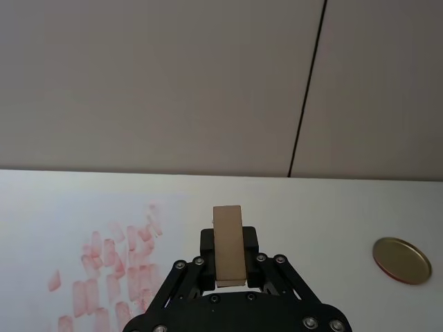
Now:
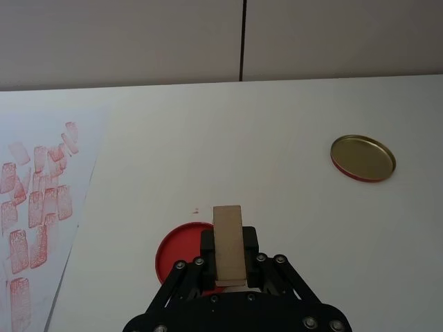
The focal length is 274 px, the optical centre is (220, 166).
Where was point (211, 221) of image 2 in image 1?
hidden
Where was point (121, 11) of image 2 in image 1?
[205, 123]
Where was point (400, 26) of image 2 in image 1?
[425, 145]
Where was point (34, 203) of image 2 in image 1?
[132, 277]
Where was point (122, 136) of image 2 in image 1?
[197, 222]
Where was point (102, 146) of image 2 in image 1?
[182, 230]
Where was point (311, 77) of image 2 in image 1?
[349, 176]
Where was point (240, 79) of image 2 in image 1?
[289, 175]
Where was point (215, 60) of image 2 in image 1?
[271, 160]
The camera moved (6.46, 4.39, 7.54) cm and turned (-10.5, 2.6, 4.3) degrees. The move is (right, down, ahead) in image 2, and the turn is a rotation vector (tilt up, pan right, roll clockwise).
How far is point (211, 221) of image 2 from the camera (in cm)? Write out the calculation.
Match in image 1: hidden, so can't triangulate
Depth ≈ 24.4 cm
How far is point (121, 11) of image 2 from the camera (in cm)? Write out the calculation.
Match in image 1: (205, 123)
Lens distortion: small
With the camera's turn undone = (205, 123) rotated by (10.5, -2.6, -4.3) degrees = (186, 71)
Disparity in x = 186 − 121 = 65 px
Pixels from centre = 186 − 220 = -34 px
Depth = (focal length × move right − pixels from centre × move ahead) / disparity = (274 × 6.46 − (-34) × 7.54) / 65 = (1770.04 − (-256.36)) / 65 = 2026.4 / 65 = 31.2 cm
